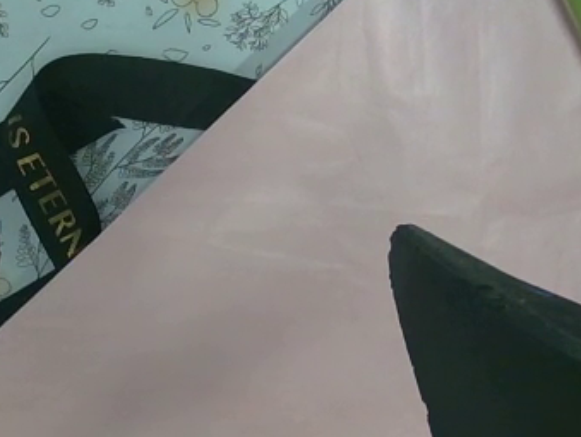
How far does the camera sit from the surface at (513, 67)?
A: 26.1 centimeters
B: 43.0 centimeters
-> A
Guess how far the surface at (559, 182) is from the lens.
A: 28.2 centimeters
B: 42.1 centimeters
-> A
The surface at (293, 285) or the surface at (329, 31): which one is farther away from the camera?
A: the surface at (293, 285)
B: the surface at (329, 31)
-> A
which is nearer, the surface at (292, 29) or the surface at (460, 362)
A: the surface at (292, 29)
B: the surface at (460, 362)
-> B
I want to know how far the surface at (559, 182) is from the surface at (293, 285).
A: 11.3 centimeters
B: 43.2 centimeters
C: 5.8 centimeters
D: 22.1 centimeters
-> A
